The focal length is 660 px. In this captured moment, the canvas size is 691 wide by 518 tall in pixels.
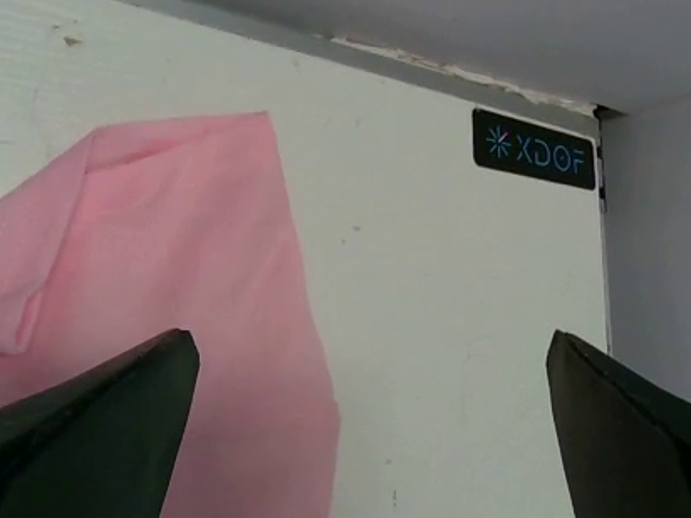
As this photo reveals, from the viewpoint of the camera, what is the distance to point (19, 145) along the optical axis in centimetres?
24.2

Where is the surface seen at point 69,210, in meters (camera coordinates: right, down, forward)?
(-0.100, -0.018, 0.248)

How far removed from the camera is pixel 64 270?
24.4 centimetres

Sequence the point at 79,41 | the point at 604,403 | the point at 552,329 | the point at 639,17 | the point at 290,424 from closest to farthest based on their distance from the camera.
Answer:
the point at 604,403 → the point at 79,41 → the point at 290,424 → the point at 639,17 → the point at 552,329

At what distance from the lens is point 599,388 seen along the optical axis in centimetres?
11.1

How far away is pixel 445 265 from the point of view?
345 mm

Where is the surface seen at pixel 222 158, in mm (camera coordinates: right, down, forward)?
(-52, -42, 284)

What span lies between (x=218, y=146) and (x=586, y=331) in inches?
10.04

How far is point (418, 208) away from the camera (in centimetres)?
34.0

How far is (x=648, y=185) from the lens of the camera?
17.68 inches

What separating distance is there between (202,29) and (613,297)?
0.339m

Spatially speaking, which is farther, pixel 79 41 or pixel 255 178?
pixel 255 178

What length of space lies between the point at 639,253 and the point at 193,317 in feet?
1.075

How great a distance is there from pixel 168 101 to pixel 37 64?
4.8cm

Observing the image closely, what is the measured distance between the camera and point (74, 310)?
0.245 meters

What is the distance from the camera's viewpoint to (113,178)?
0.259 meters

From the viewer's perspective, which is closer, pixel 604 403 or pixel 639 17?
pixel 604 403

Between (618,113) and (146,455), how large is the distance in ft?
1.444

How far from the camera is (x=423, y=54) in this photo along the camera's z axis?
1.195ft

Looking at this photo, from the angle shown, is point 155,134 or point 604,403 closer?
point 604,403

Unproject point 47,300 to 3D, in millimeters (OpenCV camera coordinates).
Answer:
(-105, 15, 241)

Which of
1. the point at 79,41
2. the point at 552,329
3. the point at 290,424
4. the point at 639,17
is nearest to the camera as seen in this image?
the point at 79,41

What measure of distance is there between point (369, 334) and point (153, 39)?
0.159 meters
